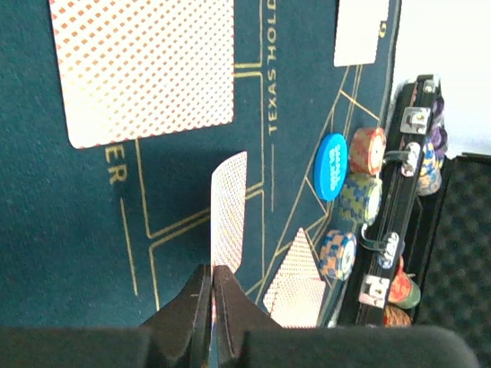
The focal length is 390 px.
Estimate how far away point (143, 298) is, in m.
0.16
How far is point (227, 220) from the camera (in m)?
0.17
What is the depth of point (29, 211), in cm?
11.5
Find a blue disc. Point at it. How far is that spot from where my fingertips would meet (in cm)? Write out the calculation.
Where the fingertips would meet: pixel (214, 268), depth ≈ 14.9 cm
Blue disc: pixel (330, 166), depth ≈ 28.4 cm
Forward = object depth - fingertip depth = 28.4 - 14.9 = 13.5 cm
Right of the fingertips ≈ 8.4 cm
Down from the fingertips ≈ -5.8 cm
Straight-line distance = √(forward² + right² + down²) = √(13.5² + 8.4² + (-5.8)²) = 16.9 cm
